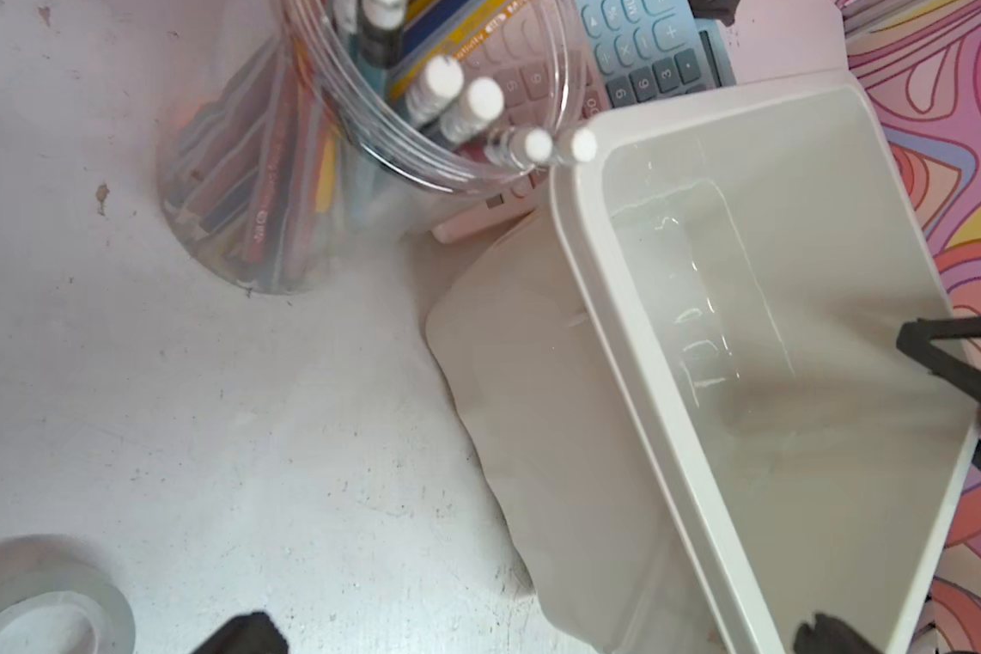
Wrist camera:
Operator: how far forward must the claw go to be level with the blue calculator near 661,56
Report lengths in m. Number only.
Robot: 0.339
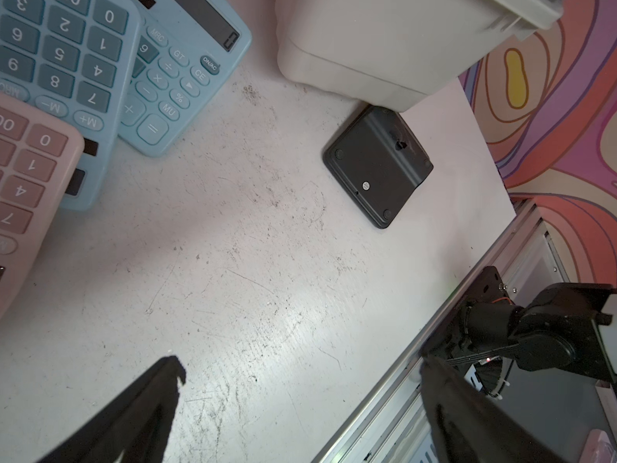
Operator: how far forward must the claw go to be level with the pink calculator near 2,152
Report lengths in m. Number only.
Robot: 0.100
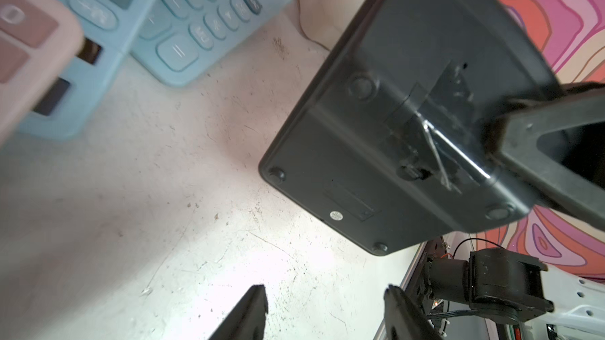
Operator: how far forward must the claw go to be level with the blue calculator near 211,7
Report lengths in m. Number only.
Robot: 0.138
